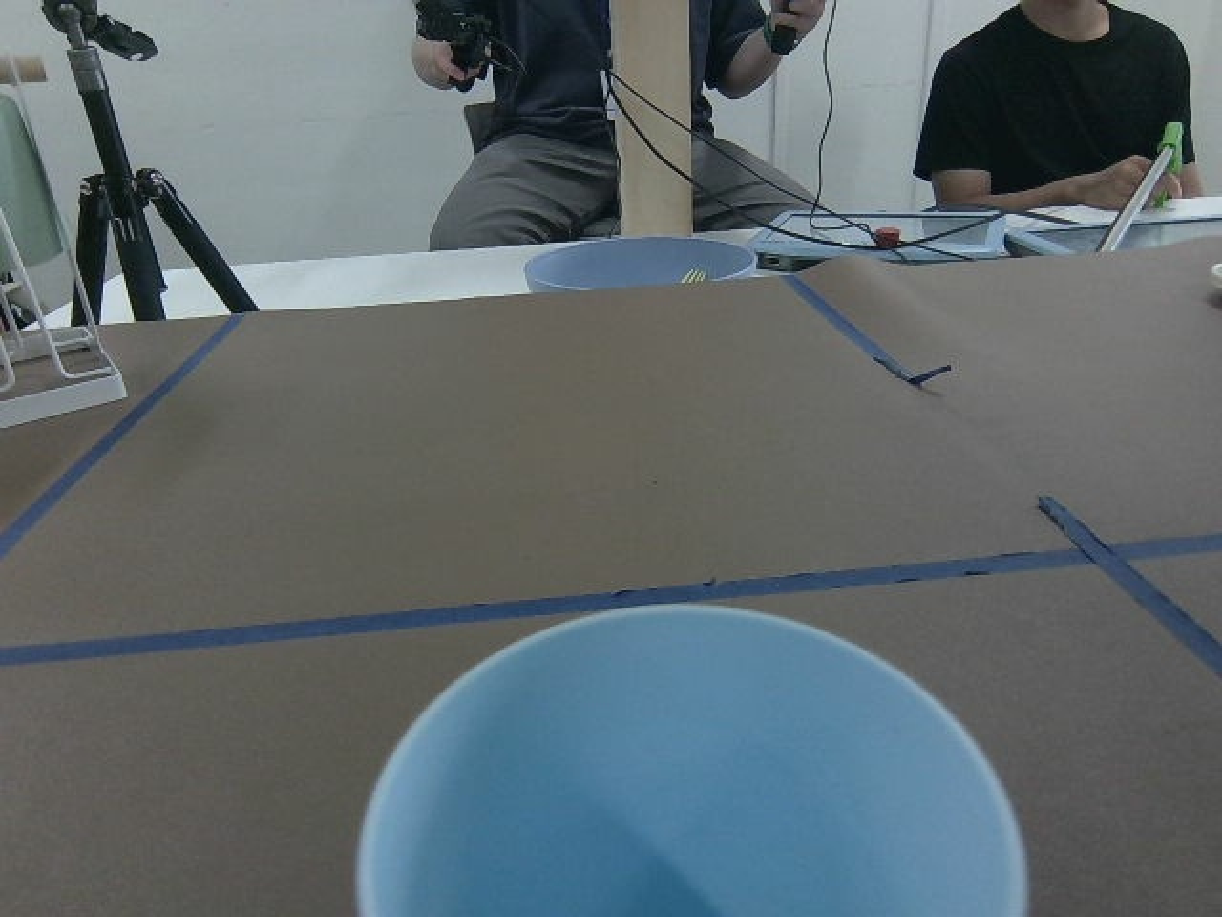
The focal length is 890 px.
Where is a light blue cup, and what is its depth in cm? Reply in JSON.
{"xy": [663, 759], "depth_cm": 14.6}
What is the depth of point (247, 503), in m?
0.371
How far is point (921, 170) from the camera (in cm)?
162.7
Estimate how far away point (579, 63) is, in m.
1.488
